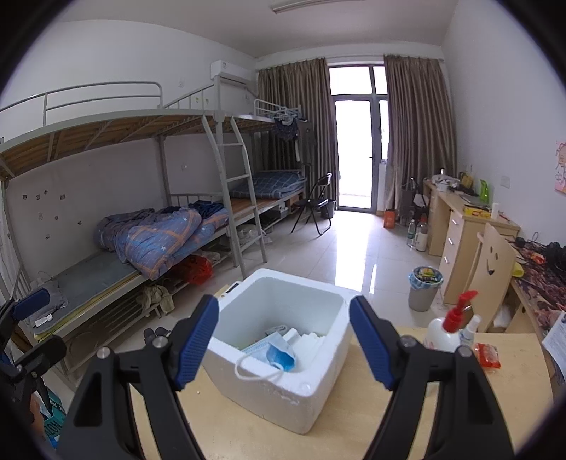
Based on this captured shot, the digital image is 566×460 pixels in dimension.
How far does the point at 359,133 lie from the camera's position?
3.12 m

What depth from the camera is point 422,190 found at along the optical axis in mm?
2745

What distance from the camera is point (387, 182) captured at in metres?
3.08

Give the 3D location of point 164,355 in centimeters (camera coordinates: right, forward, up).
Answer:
(-4.6, 6.7, -4.5)

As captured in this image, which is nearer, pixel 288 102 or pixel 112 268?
pixel 112 268

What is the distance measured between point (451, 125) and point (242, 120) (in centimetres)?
298.6

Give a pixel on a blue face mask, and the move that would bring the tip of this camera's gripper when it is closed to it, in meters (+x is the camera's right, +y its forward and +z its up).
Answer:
[279,354], offset (-0.005, 0.090, -0.090)

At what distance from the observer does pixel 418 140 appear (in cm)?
253.3

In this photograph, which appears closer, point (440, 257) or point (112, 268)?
point (112, 268)

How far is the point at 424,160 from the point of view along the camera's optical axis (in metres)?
2.63

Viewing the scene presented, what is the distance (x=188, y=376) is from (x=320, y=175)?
12.151 feet

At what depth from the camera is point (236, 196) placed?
300.8 cm

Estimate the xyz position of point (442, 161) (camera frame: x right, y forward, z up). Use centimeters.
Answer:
(239.7, 246.6, 119.5)

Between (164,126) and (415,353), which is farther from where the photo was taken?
(164,126)

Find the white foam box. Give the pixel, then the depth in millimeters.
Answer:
(283, 389), 168 millimeters

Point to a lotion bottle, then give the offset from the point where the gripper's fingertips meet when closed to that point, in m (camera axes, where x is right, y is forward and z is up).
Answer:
[442,336], offset (0.211, 0.081, -0.091)

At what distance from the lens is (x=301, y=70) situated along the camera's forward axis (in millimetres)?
2878

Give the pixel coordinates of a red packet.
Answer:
(488, 356)

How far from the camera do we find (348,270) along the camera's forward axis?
2.00 meters

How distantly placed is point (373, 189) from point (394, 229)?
899 mm

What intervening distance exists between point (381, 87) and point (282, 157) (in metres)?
2.18
